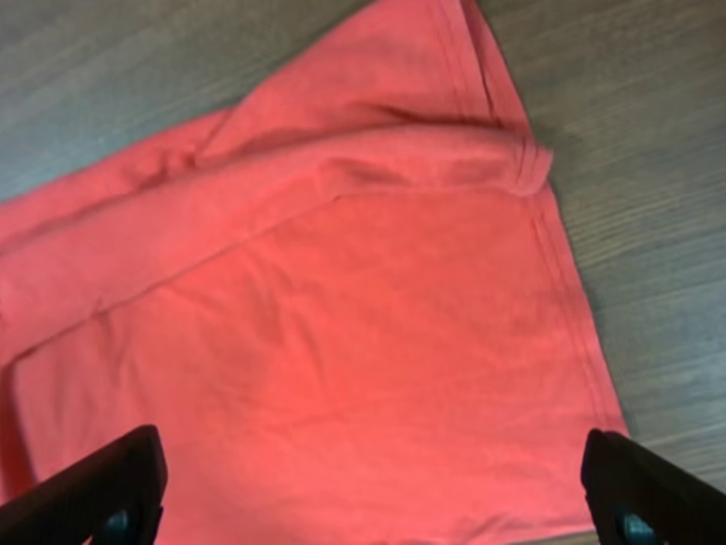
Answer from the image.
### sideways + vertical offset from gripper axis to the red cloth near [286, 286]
Left by 6.2 cm, down by 6.6 cm

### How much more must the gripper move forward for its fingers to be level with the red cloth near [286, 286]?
20.4 cm

